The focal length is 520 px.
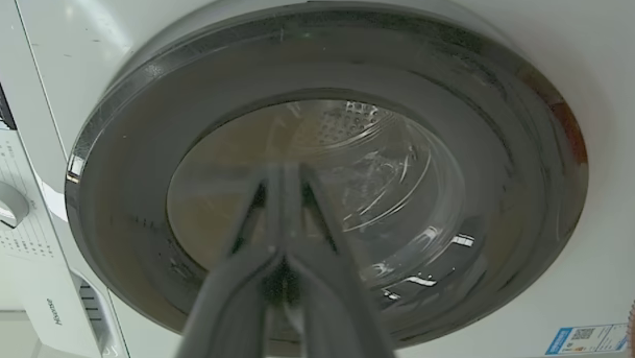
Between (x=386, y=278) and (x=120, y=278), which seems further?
(x=386, y=278)

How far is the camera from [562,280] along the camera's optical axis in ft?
2.167

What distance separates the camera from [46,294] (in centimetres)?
63.8

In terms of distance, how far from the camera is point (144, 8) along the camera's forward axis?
39.6 centimetres

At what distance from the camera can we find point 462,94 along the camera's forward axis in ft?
1.346

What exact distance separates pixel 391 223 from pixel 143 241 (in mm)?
290

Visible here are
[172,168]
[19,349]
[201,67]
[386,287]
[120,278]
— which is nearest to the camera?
[201,67]

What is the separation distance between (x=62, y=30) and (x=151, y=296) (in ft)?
1.017

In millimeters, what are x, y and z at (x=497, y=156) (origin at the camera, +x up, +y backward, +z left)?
(20, -459, -154)

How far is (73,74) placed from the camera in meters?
0.431

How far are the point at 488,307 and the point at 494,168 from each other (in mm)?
219

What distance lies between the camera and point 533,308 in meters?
0.696

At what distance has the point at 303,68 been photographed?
15.23 inches

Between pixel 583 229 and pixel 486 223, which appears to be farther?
pixel 583 229

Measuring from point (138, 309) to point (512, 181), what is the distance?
420 millimetres

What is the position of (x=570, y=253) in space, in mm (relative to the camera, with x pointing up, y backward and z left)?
(-85, -627, -292)

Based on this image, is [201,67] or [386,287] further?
[386,287]

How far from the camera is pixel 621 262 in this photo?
64.6 cm

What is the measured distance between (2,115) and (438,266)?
1.560 feet

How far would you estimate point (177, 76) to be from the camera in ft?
1.214

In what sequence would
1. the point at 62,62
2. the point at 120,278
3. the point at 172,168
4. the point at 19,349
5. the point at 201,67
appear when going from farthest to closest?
the point at 19,349 → the point at 120,278 → the point at 172,168 → the point at 62,62 → the point at 201,67

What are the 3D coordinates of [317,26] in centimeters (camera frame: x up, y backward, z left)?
(10.5, -35.0, 0.1)

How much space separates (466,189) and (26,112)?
417 millimetres
